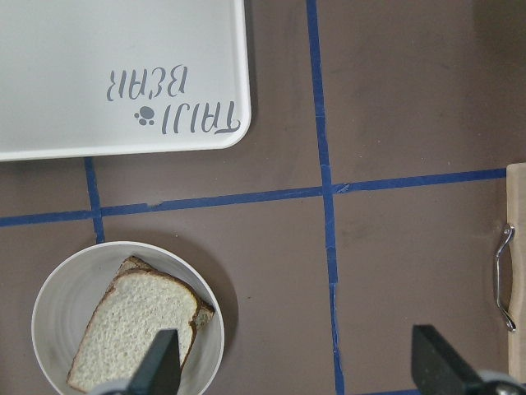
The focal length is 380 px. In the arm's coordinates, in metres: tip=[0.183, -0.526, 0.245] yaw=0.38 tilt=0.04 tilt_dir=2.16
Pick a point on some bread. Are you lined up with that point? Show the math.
Bread: at (145, 300)
Going straight down, the gripper lands at: (278, 239)
Gap right in the image ≈ -0.137 m
Gap up in the image ≈ -0.057 m
Image right, in the arm's axes = (cos(yaw), sin(yaw)) = (cos(0.38), sin(0.38)) = (0.929, 0.371)
Image up, in the arm's axes = (-sin(yaw), cos(yaw)) = (-0.371, 0.929)
Move = gap right × image right + gap up × image up = -0.137 × (0.929, 0.371) + (-0.057) × (-0.371, 0.929) = (-0.106, -0.104) m
Goal = tip + move = (0.183, -0.526) + (-0.106, -0.104) = (0.077, -0.630) m
Distance to move = √((-0.106)² + (-0.104)²) = 0.148 m
Lined up (within 0.02 m)? 0.148 ≥ 0.02, so no
